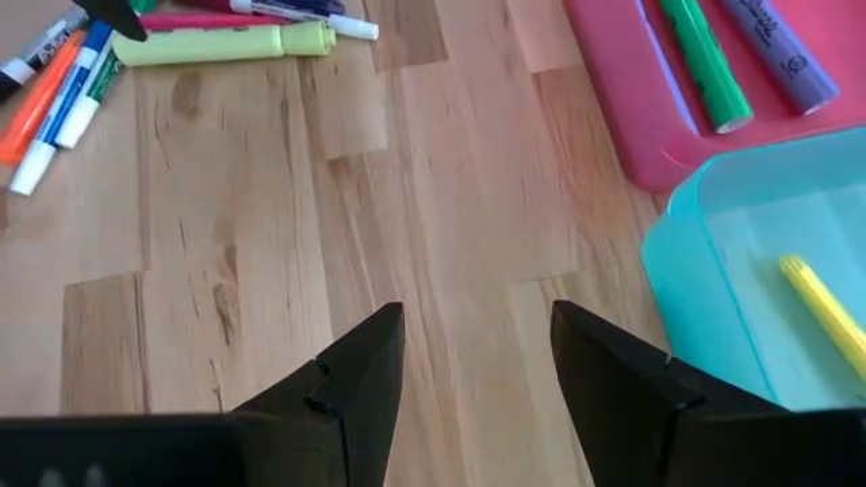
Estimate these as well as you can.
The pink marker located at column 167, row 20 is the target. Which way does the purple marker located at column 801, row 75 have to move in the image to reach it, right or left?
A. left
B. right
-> A. left
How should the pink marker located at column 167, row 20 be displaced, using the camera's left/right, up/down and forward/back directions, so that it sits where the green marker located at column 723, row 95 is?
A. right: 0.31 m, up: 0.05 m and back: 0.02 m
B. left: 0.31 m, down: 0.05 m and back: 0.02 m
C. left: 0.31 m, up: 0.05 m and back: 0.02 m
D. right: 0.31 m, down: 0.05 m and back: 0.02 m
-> D. right: 0.31 m, down: 0.05 m and back: 0.02 m
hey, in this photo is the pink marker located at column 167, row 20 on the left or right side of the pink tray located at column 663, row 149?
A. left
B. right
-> A. left
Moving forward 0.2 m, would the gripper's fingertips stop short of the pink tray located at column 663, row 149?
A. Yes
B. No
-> B. No
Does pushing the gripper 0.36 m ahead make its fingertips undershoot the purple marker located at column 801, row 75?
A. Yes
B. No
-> B. No
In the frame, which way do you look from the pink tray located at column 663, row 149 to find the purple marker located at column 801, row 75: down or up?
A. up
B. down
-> A. up
